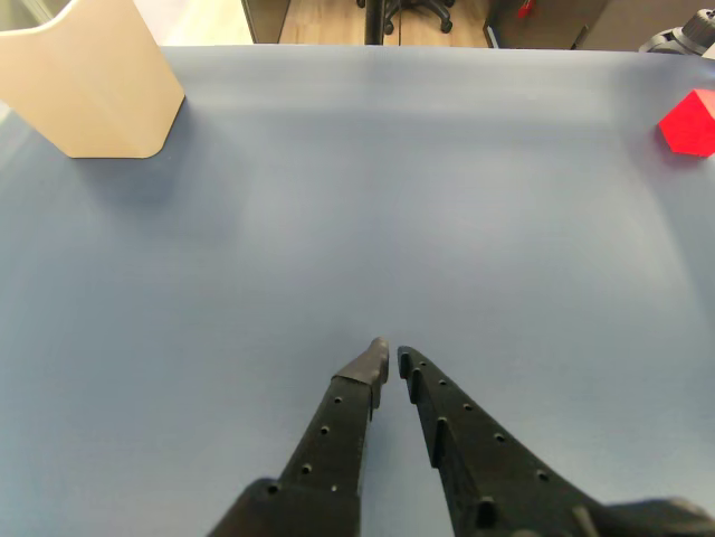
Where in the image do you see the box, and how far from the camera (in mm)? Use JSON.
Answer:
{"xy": [95, 79], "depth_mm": 193}

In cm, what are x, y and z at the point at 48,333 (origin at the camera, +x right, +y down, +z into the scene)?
(-20.9, 4.5, 18.8)

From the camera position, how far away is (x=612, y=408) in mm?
164

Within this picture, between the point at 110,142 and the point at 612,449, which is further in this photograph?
the point at 110,142

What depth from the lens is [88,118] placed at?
21.2 centimetres

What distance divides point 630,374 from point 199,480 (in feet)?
0.88

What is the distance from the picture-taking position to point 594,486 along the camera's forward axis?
0.15m

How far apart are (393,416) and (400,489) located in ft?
0.11

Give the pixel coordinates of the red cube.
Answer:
(690, 121)

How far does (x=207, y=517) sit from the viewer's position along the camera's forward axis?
148mm

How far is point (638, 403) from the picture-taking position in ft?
0.54

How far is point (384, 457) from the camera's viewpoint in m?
0.15

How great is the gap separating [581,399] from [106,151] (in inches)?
16.05

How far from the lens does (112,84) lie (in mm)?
203

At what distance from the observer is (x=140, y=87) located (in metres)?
0.23

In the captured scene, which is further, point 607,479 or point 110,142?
point 110,142

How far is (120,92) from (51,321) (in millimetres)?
178

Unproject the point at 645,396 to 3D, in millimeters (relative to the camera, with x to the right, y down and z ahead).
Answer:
(182, 79, 166)
